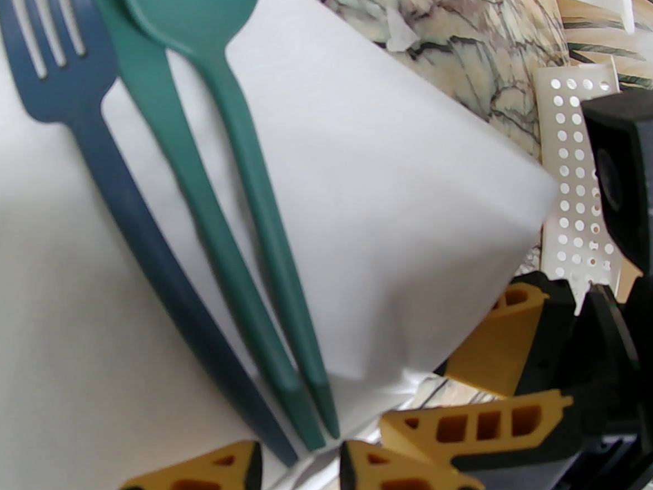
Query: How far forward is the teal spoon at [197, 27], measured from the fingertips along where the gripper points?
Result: 28 millimeters
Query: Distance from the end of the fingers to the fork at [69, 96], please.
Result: 98 millimeters
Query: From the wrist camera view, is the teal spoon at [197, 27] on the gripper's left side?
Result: yep
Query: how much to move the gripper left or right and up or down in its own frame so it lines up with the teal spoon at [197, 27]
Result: left: 18 millimeters, up: 101 millimeters
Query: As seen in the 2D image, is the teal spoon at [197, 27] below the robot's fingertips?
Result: nope
